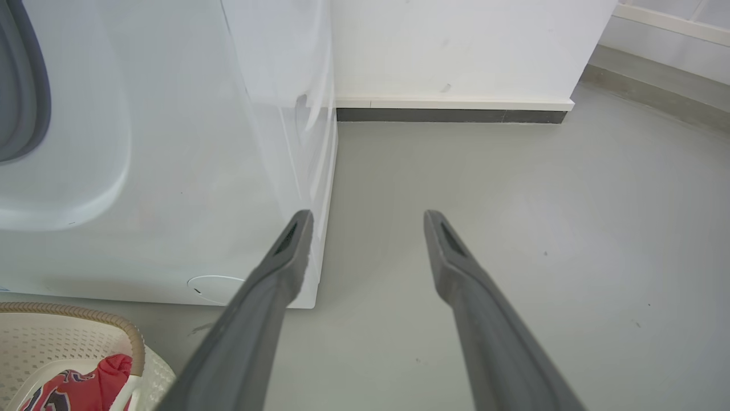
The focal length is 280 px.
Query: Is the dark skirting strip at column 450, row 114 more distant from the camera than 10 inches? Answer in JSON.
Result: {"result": true}
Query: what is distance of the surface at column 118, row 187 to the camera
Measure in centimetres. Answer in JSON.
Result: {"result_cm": 24.5}
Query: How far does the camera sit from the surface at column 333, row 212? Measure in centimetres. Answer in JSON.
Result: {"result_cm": 62.0}
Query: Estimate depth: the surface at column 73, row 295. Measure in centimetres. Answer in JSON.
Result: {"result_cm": 44.3}
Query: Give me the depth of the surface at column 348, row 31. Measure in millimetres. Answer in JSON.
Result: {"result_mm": 686}
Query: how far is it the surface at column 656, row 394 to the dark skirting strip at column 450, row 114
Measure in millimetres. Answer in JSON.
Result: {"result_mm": 724}
